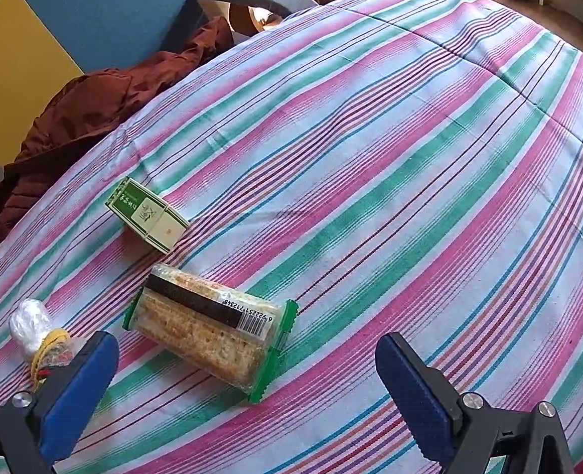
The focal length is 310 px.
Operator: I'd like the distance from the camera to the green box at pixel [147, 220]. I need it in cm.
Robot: About 20.0 cm.
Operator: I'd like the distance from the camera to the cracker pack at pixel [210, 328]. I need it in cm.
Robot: About 16.6 cm.
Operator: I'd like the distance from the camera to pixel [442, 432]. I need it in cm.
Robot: About 6.4 cm.
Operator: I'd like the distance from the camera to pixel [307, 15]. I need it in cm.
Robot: About 34.6 cm.
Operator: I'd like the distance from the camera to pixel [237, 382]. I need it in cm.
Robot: About 15.1 cm.
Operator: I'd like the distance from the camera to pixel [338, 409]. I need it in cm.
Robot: About 14.6 cm.
